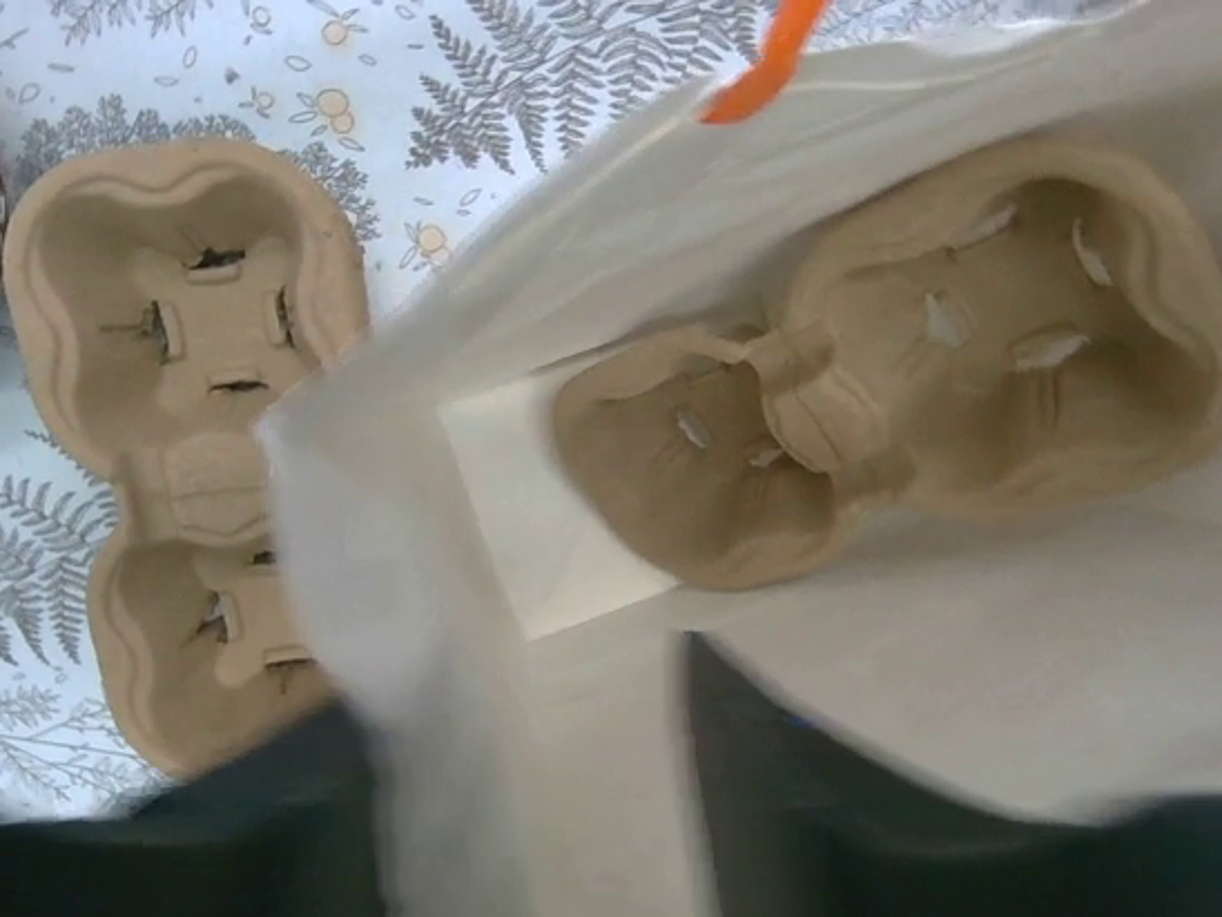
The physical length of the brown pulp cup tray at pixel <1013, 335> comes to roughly 21.4 cm.
